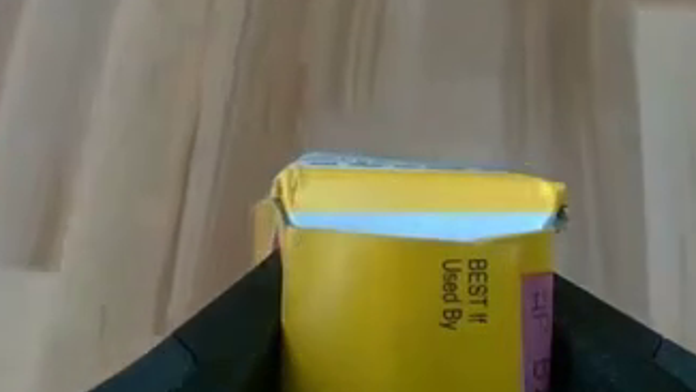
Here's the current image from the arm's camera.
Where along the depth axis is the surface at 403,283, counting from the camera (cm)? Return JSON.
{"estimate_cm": 7.3}
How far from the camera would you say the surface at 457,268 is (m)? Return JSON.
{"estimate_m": 0.072}
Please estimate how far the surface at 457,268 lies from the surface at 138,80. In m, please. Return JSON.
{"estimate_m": 0.246}
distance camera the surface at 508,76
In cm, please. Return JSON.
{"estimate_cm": 27.9}
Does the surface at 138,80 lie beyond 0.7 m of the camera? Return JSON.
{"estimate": false}
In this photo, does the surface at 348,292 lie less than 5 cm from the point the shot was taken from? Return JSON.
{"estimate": false}
